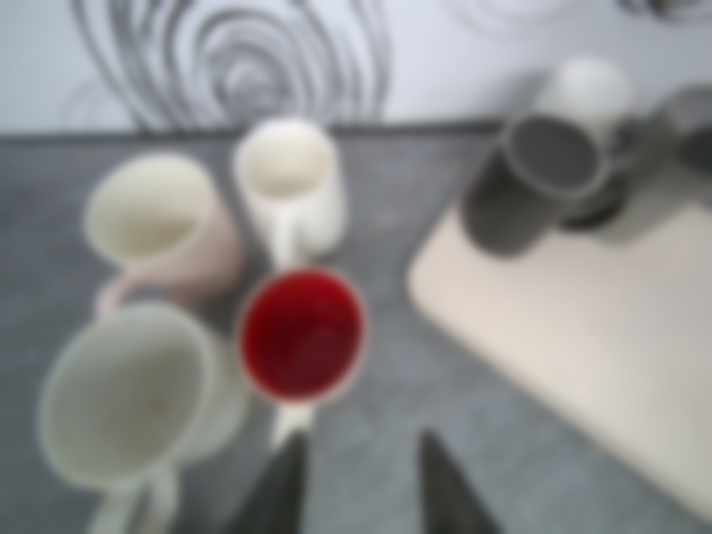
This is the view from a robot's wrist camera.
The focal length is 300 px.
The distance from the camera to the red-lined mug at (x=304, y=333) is 10 in.
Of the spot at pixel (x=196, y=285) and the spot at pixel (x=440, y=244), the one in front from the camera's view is the spot at pixel (x=196, y=285).
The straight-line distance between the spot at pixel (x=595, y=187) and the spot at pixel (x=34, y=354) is 19 in.
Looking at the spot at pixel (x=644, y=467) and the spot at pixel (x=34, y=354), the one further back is the spot at pixel (x=34, y=354).
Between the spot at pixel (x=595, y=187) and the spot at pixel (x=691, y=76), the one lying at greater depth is the spot at pixel (x=691, y=76).
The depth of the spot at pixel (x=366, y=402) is 10 in.
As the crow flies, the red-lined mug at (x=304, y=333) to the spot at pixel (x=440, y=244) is 6 in.
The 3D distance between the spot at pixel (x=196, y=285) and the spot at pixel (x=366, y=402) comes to 6 in.
